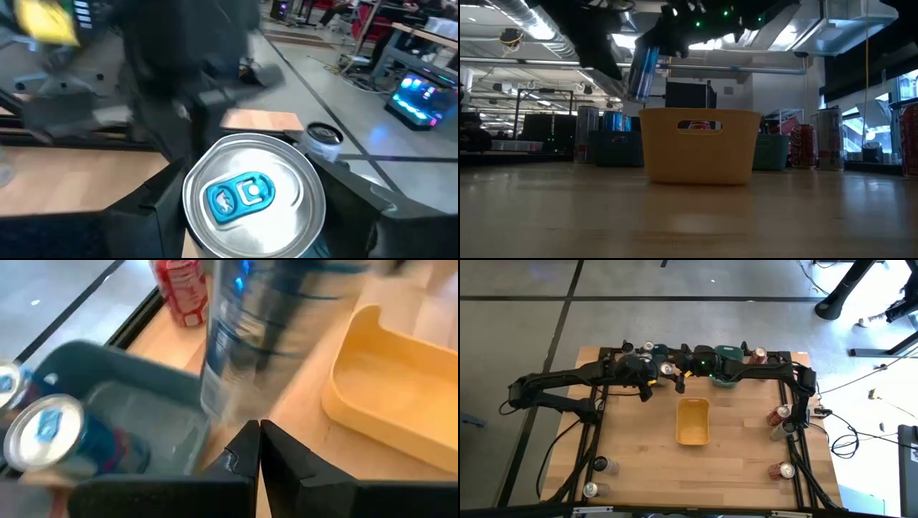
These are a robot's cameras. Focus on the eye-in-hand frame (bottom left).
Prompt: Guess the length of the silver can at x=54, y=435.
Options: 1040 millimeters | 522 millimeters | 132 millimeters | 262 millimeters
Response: 132 millimeters

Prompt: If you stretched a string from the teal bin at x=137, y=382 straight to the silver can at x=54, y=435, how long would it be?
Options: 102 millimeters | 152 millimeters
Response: 152 millimeters

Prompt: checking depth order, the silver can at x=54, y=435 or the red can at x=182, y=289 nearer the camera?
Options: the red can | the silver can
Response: the silver can

